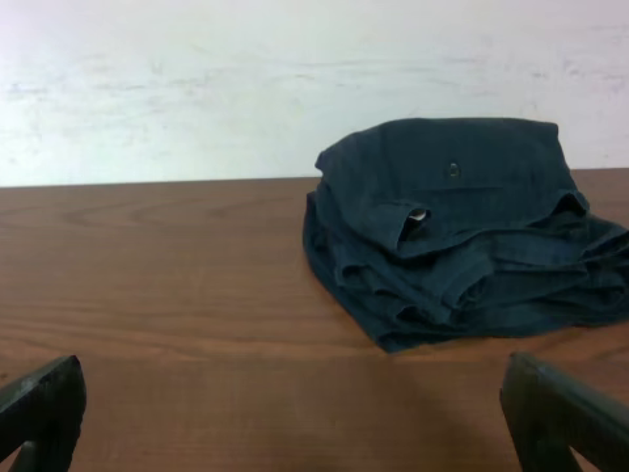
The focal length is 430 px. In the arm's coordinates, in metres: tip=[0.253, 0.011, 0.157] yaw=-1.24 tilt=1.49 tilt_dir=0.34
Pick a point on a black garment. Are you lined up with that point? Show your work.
Black garment: pixel (460, 248)
Where the gripper would land, going straight down: below the image
Error right in the image ≈ 0.120 m
Error up in the image ≈ 0.215 m
Image right, in the arm's axes = (cos(yaw), sin(yaw)) = (cos(-1.24), sin(-1.24)) = (0.325, -0.946)
Image up, in the arm's axes = (-sin(yaw), cos(yaw)) = (0.946, 0.325)
Move = error right × image right + error up × image up = 0.120 × (0.325, -0.946) + 0.215 × (0.946, 0.325) = (0.242, -0.044) m
Goal = tip + move = (0.253, 0.011) + (0.242, -0.044) = (0.495, -0.033) m
Length of the move = √(0.242² + (-0.044)²) = 0.246 m
Lined up (within 0.02 m)? 0.246 ≥ 0.02, so no
